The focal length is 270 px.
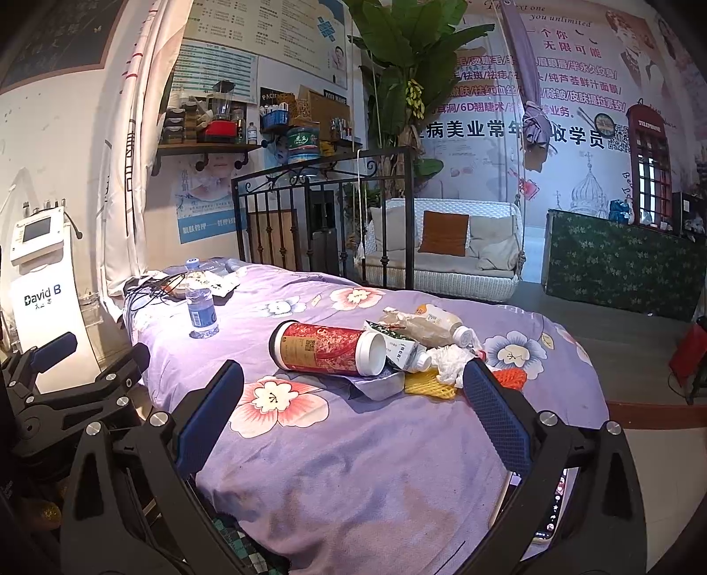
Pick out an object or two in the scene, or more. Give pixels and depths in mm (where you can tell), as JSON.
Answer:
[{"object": "water bottle", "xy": [201, 300]}, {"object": "red canister", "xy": [329, 348], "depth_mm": 385}, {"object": "crumpled wrapper", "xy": [415, 325], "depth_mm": 440}, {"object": "purple floral bed", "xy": [353, 464], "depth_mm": 254}]

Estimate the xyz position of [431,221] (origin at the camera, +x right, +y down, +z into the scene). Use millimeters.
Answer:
(596, -499, 2007)

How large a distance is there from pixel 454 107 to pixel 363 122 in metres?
0.992

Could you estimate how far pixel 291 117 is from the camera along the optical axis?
173.9cm

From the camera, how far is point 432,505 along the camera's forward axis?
0.639 ft

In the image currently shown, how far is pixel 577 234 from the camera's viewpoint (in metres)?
1.648

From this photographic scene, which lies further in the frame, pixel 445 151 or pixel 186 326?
pixel 445 151

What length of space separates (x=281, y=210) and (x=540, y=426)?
5.159 feet

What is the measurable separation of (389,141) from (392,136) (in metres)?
0.057

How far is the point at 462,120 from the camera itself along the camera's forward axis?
223.1 centimetres

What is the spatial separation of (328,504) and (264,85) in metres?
2.398

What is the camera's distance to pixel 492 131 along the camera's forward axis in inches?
83.21

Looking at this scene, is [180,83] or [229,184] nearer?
[180,83]

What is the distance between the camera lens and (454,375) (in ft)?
1.166

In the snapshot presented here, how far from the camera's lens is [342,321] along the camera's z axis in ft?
2.076

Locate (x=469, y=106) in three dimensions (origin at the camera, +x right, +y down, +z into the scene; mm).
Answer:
(1165, -1816, 2133)

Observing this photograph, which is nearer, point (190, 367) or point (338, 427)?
point (338, 427)

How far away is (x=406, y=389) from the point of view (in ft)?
1.260
